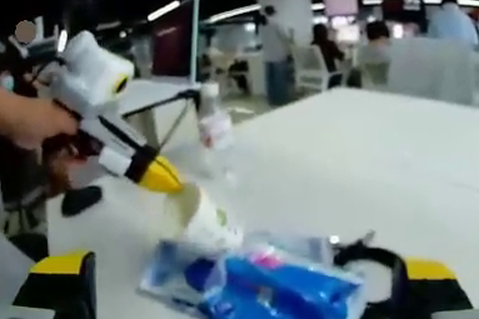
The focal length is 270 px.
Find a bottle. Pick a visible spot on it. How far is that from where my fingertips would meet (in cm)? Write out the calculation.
Where the fingertips would meet: pixel (261, 248), depth ≈ 12.8 cm
Bottle: pixel (215, 118), depth ≈ 46.9 cm
Ahead = object depth - fingertip depth = 46.9 - 12.8 = 34.1 cm
Right of the fingertips ≈ -5.4 cm
Down from the fingertips ≈ -9.5 cm
Total distance = √(ahead² + right² + down²) = √(34.1² + (-5.4)² + (-9.5)²) = 35.8 cm
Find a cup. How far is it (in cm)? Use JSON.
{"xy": [198, 223], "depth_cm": 24.0}
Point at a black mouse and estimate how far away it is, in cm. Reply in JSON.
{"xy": [79, 199], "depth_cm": 44.5}
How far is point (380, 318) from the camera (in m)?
0.18
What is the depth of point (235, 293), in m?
0.23
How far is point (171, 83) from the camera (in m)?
0.77
